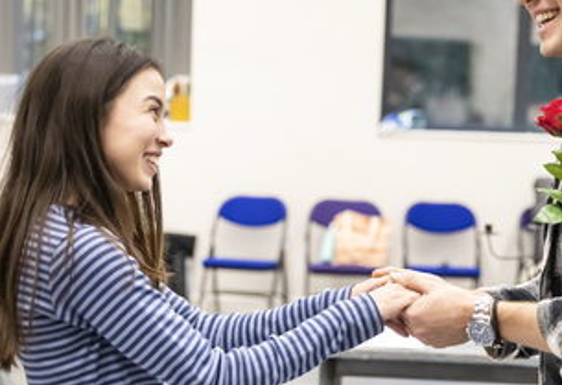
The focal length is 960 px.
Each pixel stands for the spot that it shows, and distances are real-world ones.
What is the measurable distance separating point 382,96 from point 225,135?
3.77 feet

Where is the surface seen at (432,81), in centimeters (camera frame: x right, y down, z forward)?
(115, -84, 725)

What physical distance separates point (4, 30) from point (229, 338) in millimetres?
6019

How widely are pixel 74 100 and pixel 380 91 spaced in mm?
5357

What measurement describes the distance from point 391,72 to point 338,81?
2.17ft

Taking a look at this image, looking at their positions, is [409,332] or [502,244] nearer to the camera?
[409,332]

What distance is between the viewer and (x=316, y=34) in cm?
673

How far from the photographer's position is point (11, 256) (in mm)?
1427

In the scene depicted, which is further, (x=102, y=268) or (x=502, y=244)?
(x=502, y=244)

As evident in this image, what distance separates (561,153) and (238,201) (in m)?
5.36

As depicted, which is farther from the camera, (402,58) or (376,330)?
(402,58)

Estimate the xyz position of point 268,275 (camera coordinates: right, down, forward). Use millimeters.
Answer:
(-90, 592, 6833)

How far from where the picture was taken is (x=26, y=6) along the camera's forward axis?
7165 mm

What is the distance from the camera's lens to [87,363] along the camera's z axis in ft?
4.59

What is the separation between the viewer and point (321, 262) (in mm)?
6203

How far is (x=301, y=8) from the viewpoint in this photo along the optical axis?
265 inches

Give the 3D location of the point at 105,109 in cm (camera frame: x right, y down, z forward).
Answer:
(-27, -13, 150)

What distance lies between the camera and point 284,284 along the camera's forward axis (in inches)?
262

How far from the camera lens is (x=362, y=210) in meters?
6.58

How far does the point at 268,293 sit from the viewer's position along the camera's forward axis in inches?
263

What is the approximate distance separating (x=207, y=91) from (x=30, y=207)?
544cm
